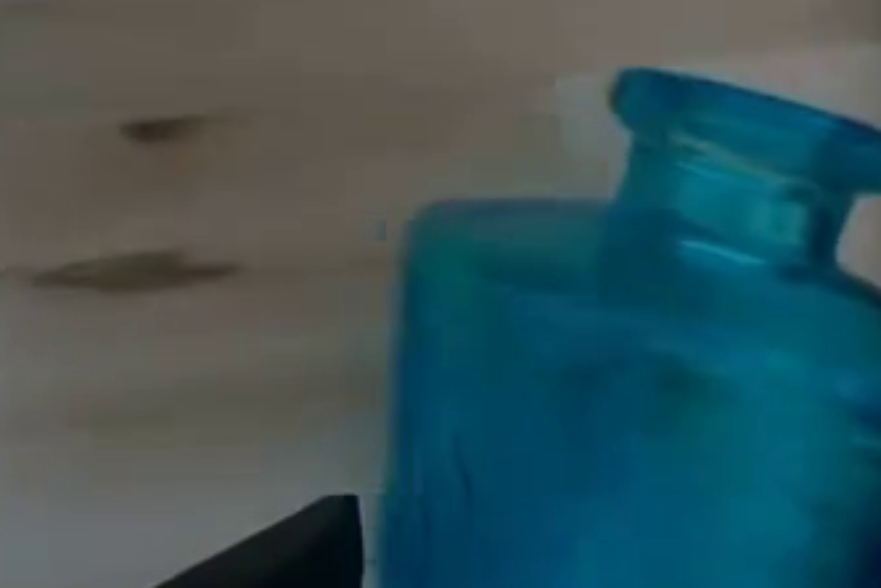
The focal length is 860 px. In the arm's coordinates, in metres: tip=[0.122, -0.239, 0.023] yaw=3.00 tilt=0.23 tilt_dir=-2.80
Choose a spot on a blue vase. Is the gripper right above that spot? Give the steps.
Blue vase: pixel (665, 475)
Spot straight below the gripper: (646, 527)
Gap right in the image ≈ 0.000 m
Gap up in the image ≈ 0.010 m
Image right, in the arm's axes = (cos(yaw), sin(yaw)) = (cos(3.00), sin(3.00)) = (-0.990, 0.141)
Image up, in the arm's axes = (-sin(yaw), cos(yaw)) = (-0.141, -0.990)
Move = gap right × image right + gap up × image up = 0.000 × (-0.990, 0.141) + 0.010 × (-0.141, -0.990) = (-0.001, -0.010) m
Goal = tip + move = (0.122, -0.239) + (-0.001, -0.010) = (0.121, -0.249) m
Length of the move = √((-0.001)² + (-0.010)²) = 0.010 m
Lined up (within 0.02 m)? 0.010 < 0.02, so yes
